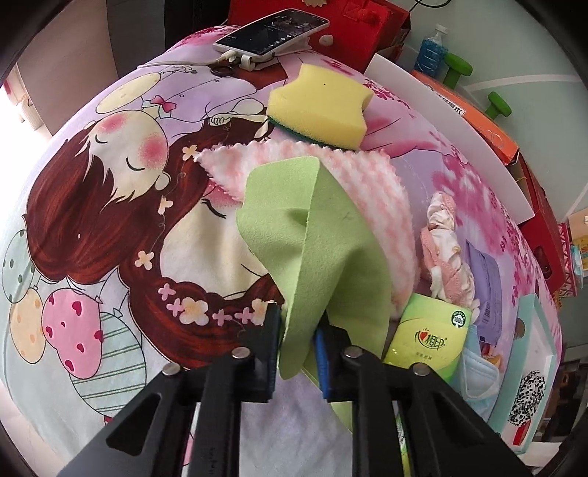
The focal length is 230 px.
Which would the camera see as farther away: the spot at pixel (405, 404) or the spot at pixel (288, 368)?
The spot at pixel (288, 368)

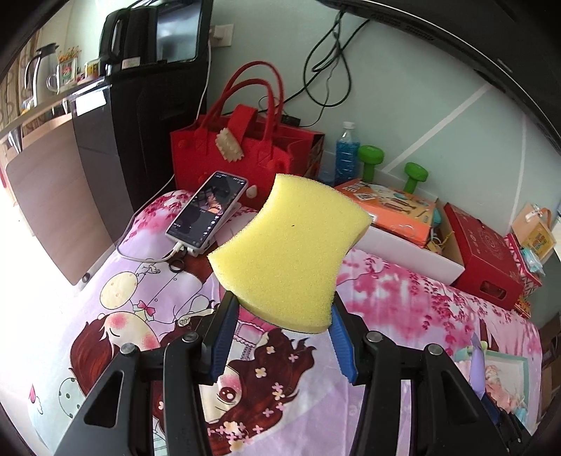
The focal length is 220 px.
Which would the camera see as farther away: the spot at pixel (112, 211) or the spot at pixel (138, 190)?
The spot at pixel (112, 211)

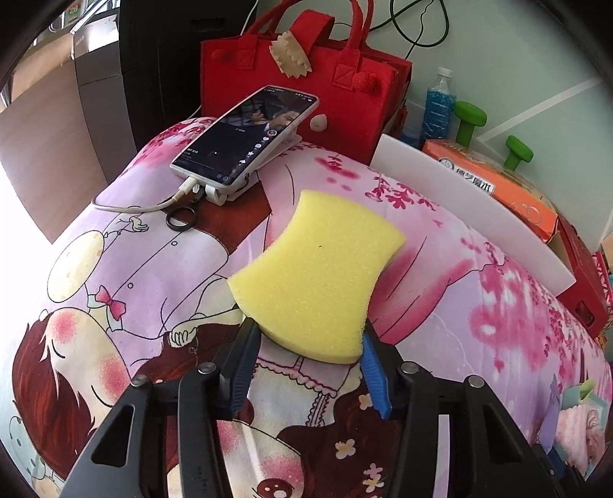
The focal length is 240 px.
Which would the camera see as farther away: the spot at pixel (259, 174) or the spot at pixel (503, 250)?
The spot at pixel (503, 250)

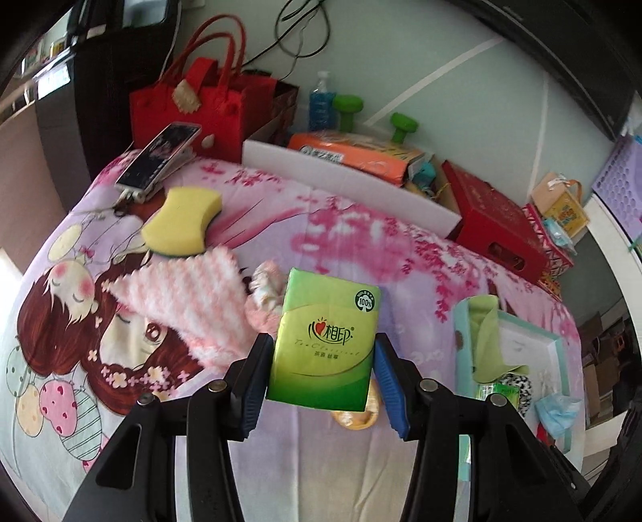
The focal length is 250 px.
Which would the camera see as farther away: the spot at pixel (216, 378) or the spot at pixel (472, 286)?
The spot at pixel (472, 286)

